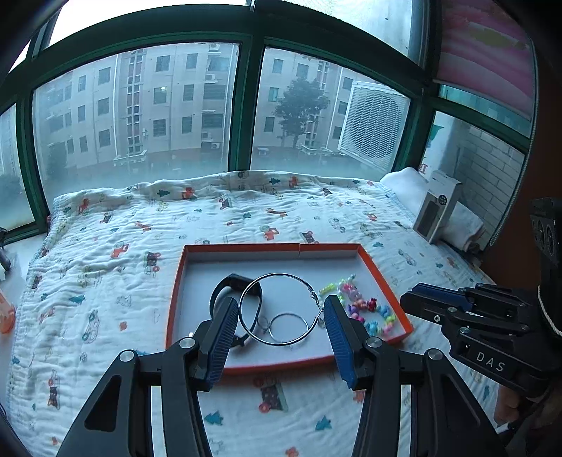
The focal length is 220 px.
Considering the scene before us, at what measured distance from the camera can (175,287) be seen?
248 mm

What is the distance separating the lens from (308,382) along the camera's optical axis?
20.3 centimetres

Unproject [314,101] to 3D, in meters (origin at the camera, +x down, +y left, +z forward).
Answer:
(-0.385, -0.089, 0.484)

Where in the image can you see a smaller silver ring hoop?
(285,327)

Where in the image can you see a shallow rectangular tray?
[328, 266]

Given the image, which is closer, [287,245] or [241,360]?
[241,360]

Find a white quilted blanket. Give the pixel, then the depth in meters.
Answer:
(116, 225), 0.349 meters

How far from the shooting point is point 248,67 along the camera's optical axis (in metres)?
0.344

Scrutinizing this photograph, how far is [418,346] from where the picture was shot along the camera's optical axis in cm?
24.3

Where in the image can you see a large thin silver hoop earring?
[281,277]

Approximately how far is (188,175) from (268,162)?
214 mm

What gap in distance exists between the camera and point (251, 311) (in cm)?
27.1

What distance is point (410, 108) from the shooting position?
0.574m

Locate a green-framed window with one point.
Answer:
(246, 105)

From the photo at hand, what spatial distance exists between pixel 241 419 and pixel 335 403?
101 mm

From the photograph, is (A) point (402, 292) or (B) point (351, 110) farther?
(B) point (351, 110)

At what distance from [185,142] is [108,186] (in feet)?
0.778

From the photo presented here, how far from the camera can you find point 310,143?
1.861 feet

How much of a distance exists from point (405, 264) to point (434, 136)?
0.809 m

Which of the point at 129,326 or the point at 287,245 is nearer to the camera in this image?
the point at 129,326

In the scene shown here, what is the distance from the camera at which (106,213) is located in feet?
1.212

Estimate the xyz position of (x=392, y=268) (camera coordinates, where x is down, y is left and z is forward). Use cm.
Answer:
(4.6, -21.7, 37.9)
